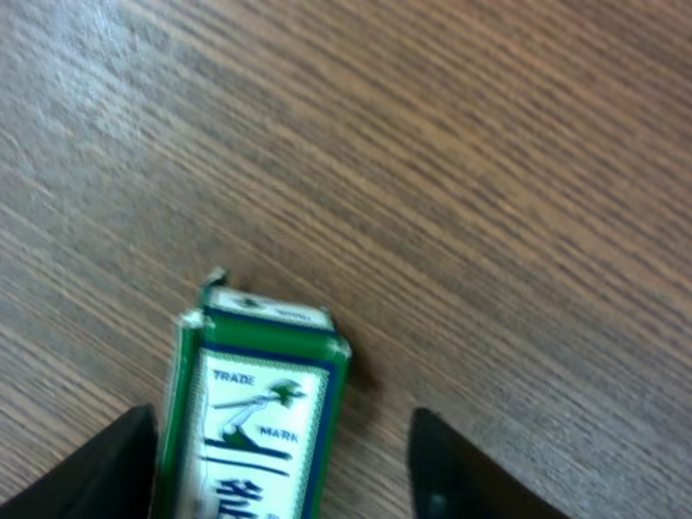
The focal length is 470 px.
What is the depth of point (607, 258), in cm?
10.6
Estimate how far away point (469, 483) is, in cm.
6.6
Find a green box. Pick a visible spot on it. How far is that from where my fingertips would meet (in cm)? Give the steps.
Where the fingertips would meet: at (280, 429), depth: about 9.5 cm
Green box: at (261, 366), depth: about 8.5 cm
Ahead = object depth - fingertip depth = 8.5 - 9.5 = -1.0 cm
Right of the fingertips: about -0.3 cm
Down from the fingertips: about -1.5 cm
Total distance = sqrt(ahead^2 + right^2 + down^2) = sqrt((-1.0)^2 + (-0.3)^2 + (-1.5)^2) = 1.8 cm
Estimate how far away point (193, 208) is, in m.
0.11
